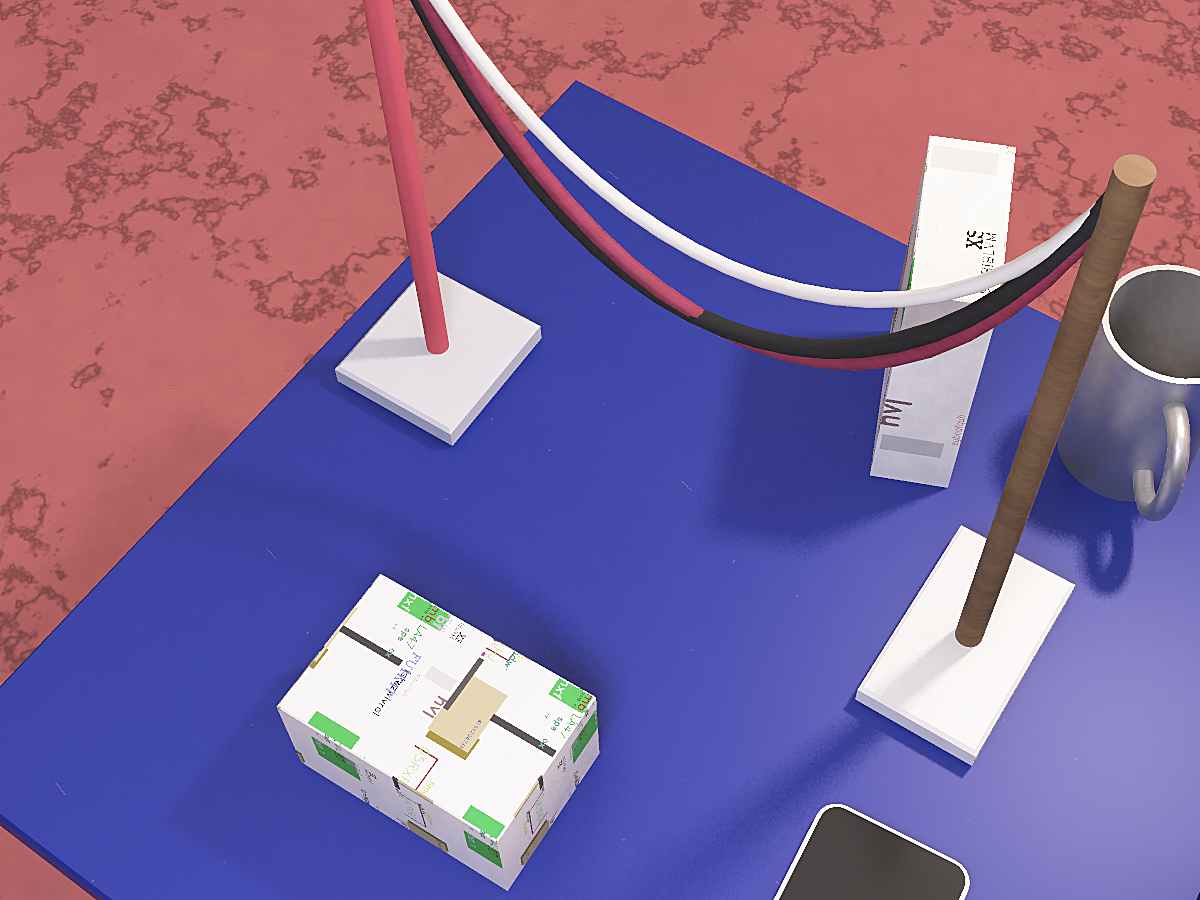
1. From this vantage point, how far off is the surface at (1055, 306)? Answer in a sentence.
From the lens, the surface at (1055, 306) is about 168.9 cm away.
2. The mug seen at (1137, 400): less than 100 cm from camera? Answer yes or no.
Yes.
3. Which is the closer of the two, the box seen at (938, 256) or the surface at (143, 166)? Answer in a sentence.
When the box seen at (938, 256) and the surface at (143, 166) are compared by distance to the camera, the closer is the box seen at (938, 256).
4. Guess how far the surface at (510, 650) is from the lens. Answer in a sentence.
Looking through the camera, the surface at (510, 650) is about 76.9 cm away.
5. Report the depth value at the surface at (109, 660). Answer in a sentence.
Seen from the camera, the surface at (109, 660) lies at a depth of 84.3 cm.
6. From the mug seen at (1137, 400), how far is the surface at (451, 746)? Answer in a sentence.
The estimated distance from the surface at (451, 746) to the mug seen at (1137, 400) is 35.5 cm.
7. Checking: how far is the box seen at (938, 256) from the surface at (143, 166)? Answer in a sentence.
Measured point to point, the box seen at (938, 256) and the surface at (143, 166) are 123.8 cm apart.
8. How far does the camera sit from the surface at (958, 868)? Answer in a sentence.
Looking through the camera, the surface at (958, 868) is about 77.0 cm away.
